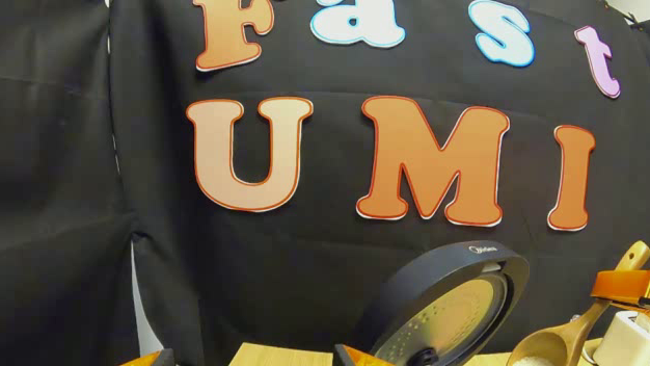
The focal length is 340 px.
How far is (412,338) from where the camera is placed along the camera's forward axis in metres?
0.31

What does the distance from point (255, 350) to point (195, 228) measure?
41.0cm

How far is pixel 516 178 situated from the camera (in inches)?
28.82

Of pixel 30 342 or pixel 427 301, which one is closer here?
pixel 427 301

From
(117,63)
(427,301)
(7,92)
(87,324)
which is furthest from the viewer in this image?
(117,63)

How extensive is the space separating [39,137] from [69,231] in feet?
0.84

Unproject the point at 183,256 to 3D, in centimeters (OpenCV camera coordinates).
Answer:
(-40.1, 23.7, 86.0)

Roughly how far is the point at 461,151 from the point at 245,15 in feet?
2.14

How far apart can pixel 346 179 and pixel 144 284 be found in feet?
2.22

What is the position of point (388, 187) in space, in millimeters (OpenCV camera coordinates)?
(146, 10, 744)

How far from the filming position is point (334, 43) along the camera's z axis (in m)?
0.74

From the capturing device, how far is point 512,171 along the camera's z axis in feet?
2.40

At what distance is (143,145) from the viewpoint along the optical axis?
79.8cm

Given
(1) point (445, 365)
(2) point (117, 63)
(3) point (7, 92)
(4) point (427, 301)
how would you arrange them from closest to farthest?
(4) point (427, 301) < (1) point (445, 365) < (3) point (7, 92) < (2) point (117, 63)

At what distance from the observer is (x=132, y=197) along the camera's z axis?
808 millimetres

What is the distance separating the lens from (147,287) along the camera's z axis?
32.87 inches

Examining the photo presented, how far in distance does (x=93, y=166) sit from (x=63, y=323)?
1.502ft

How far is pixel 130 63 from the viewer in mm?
765

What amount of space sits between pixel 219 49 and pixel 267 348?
884 mm

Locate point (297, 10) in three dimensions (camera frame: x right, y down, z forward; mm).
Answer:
(-42, -498, 743)

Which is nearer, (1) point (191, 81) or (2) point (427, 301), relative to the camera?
(2) point (427, 301)

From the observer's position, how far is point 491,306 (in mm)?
352

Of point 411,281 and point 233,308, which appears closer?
point 411,281
